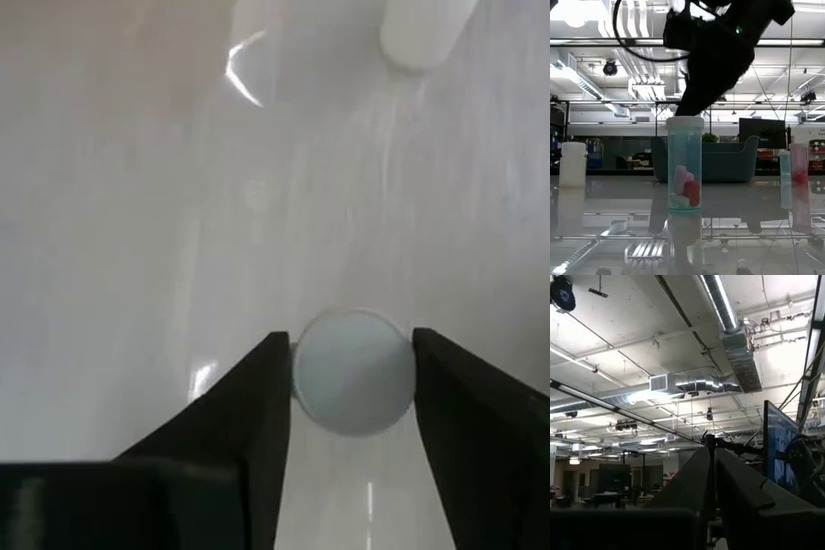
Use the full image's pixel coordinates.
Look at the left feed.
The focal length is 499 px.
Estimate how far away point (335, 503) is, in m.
0.179
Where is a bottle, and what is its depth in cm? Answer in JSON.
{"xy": [352, 368], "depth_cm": 9.9}
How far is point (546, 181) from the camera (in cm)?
21.6
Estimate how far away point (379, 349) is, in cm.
10.0
